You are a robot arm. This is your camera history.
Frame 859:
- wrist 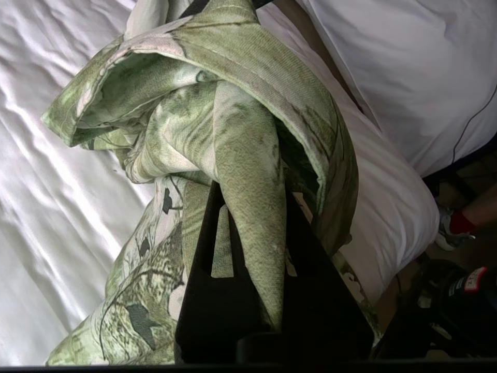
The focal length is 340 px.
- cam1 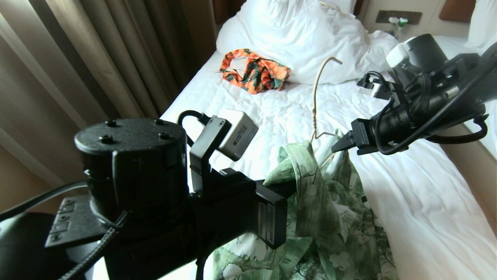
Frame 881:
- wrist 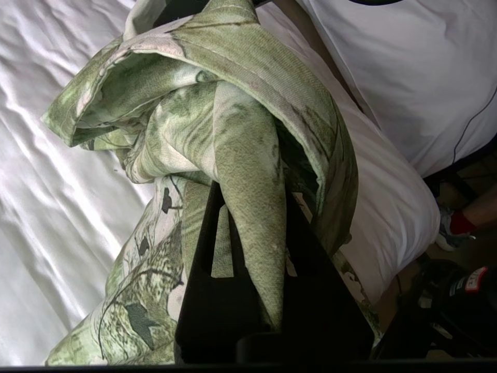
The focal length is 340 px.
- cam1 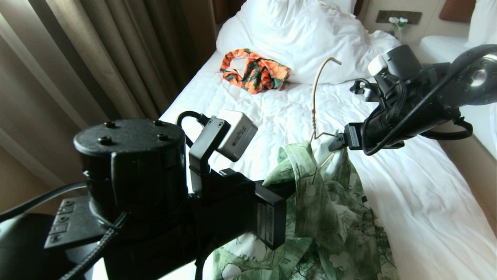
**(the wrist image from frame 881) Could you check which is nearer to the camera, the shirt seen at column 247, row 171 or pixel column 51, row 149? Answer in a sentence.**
The shirt seen at column 247, row 171 is in front.

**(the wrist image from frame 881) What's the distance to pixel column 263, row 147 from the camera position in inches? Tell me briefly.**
Estimated at 3.3 inches.

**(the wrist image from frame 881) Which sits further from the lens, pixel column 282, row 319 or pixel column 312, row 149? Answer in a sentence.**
Pixel column 312, row 149 is the farther one.

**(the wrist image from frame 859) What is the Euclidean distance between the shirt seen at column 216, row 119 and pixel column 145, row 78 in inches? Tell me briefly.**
Straight line: 1.7 inches.

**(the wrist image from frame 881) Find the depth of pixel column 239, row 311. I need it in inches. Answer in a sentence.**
I'd estimate 2.8 inches.

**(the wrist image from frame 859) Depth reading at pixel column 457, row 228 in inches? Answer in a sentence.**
It's roughly 54.6 inches from the lens.

